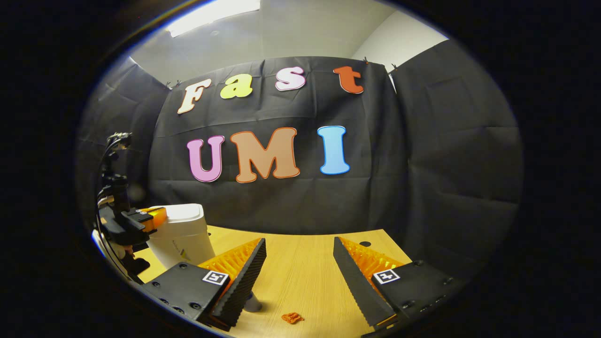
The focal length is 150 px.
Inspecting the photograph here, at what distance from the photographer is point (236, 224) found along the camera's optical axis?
0.827m

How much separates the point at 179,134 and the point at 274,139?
0.699 m

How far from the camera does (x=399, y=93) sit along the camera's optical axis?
732mm

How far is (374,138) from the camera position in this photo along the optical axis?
0.729 m

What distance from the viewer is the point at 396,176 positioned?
2.386ft

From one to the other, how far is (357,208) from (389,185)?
22.9 centimetres

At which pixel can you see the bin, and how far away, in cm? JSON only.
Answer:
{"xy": [181, 234], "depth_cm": 26.7}

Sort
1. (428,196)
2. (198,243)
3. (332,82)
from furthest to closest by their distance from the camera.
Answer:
(332,82) > (428,196) > (198,243)

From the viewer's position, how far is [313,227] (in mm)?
779

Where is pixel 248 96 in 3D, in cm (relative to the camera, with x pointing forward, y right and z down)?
(76.0, -29.6, -59.5)

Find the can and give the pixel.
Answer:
[253,302]

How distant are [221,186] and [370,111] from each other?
98.0cm

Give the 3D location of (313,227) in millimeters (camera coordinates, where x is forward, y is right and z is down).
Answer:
(779, 85, 257)

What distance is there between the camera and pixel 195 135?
2.513 ft

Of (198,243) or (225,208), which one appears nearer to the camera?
(198,243)

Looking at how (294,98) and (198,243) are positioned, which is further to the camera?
(294,98)

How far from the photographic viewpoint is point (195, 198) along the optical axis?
31.85 inches

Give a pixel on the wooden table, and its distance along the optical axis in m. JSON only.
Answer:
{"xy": [300, 277], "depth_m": 0.416}

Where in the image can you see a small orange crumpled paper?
(292, 318)

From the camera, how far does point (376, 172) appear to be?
0.733 m

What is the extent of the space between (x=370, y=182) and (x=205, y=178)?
0.924 meters
